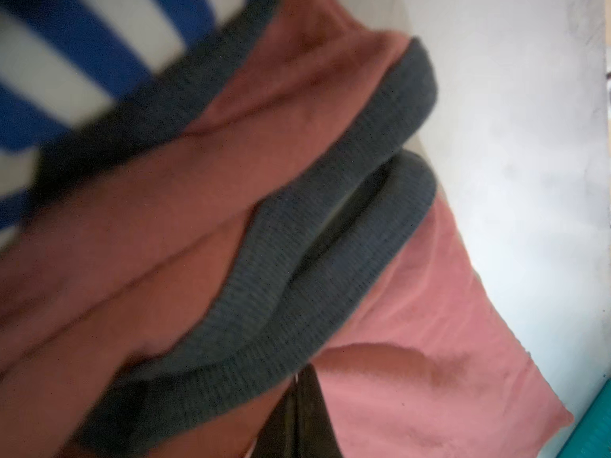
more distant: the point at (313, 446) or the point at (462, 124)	the point at (462, 124)
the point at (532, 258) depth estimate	18.1 cm
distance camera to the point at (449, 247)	12.9 cm
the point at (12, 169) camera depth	4.9 cm
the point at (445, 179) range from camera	12.1 cm
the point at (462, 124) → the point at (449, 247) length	5.2 cm
